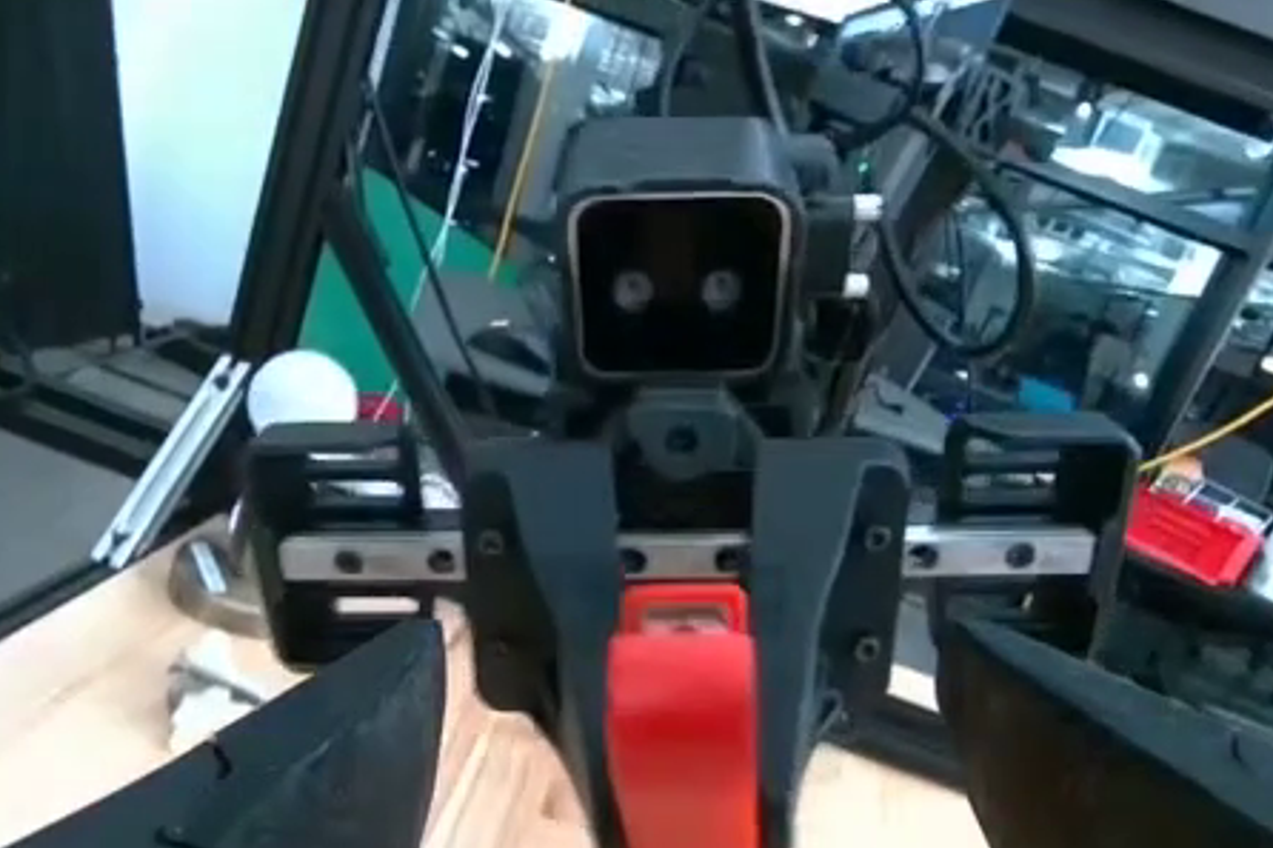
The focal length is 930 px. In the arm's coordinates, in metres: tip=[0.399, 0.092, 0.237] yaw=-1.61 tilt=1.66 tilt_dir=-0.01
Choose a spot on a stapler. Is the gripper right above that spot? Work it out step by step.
Stapler: at (683, 729)
Where the gripper would land: (690, 700)
Offset right in the image ~ 0.001 m
Offset up in the image ~ 0.000 m
Image right, in the arm's axes = (cos(yaw), sin(yaw)) = (cos(-1.61), sin(-1.61)) = (-0.039, -0.999)
Image up, in the arm's axes = (-sin(yaw), cos(yaw)) = (0.999, -0.039)
Move = offset right * image right + offset up * image up = 0.001 * (-0.039, -0.999) + 0.000 * (0.999, -0.039) = (0.000, -0.001) m
Goal = tip + move = (0.399, 0.092) + (0.000, -0.001) = (0.399, 0.091) m
Length of the move = sqrt(0.000**2 + (-0.001)**2) = 0.001 m
Lined up (within 0.02 m)? 0.001 < 0.02, so yes
